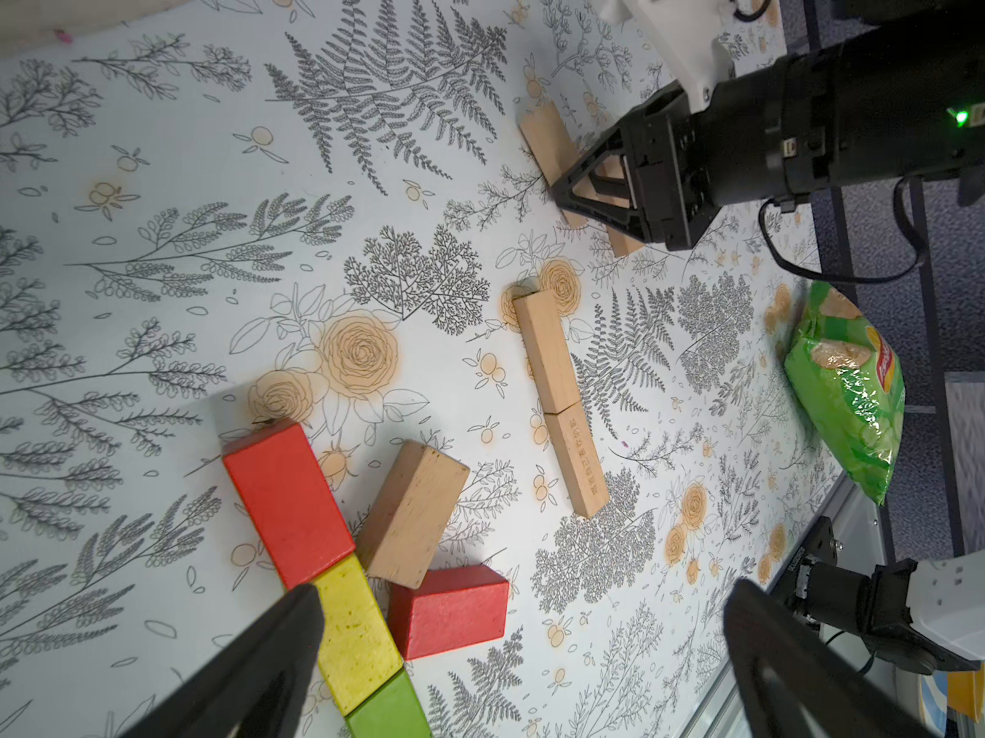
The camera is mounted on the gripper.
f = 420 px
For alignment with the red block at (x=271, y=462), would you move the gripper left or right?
Left
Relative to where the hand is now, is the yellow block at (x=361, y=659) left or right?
Left
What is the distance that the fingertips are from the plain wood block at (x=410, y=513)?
0.116 m
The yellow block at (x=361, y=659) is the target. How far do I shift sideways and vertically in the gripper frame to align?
Left by 0.069 m; down by 0.103 m
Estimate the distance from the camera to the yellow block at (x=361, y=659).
0.183 m
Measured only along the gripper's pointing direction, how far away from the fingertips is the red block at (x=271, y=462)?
0.070 m
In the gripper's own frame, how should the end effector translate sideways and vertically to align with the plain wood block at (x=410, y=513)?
Left by 0.051 m; down by 0.061 m
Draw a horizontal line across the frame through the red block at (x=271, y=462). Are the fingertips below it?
Yes
